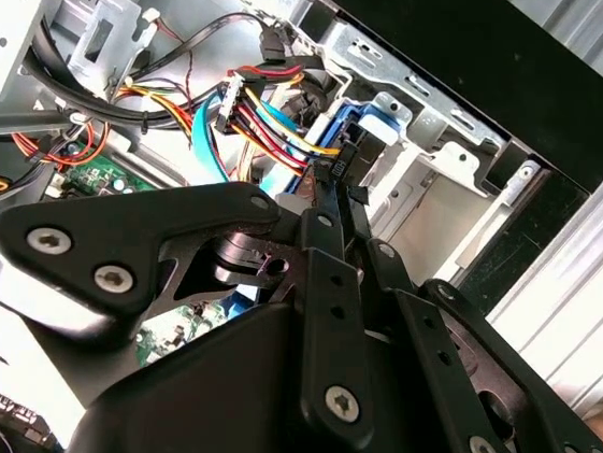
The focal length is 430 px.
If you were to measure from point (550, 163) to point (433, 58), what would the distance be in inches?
2.45

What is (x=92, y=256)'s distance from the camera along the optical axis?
0.071 meters

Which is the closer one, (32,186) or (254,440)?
(254,440)

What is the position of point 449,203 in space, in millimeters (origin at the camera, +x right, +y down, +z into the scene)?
(90, -14, 257)

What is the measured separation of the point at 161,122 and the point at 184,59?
69mm

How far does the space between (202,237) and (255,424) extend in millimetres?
45

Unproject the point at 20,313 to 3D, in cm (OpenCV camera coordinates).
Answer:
(-4.5, 1.4, 6.8)

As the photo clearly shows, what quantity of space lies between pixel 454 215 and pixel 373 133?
84mm

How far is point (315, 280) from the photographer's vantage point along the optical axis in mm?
90

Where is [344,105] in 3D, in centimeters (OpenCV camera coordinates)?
(1.9, -5.3, 18.8)

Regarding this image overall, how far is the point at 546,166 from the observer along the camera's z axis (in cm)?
16.7

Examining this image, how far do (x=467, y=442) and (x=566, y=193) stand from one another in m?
0.137

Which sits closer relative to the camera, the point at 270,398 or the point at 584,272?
the point at 270,398

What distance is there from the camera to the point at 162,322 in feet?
1.215

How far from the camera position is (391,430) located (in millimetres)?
72

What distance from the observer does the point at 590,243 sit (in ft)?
1.164

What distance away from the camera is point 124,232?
79mm

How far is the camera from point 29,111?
267mm

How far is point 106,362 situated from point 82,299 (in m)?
0.012

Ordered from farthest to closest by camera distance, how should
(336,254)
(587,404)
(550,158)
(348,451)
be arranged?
1. (587,404)
2. (550,158)
3. (336,254)
4. (348,451)

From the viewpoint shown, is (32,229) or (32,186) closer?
(32,229)

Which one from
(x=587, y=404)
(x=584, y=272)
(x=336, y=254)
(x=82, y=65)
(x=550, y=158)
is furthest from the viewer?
(x=587, y=404)

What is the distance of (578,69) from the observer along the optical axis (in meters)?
0.155
